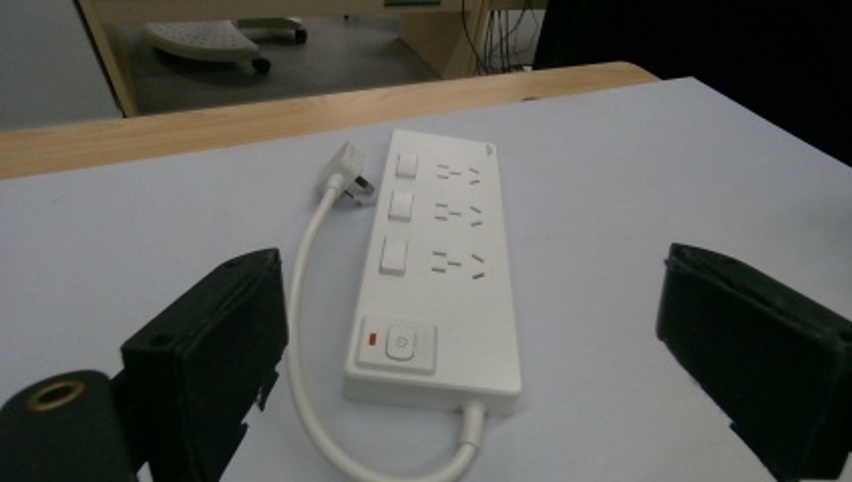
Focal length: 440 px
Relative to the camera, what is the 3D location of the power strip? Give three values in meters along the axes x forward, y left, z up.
0.211, -0.003, -0.057
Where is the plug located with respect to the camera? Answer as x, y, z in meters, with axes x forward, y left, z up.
0.291, 0.056, 0.046
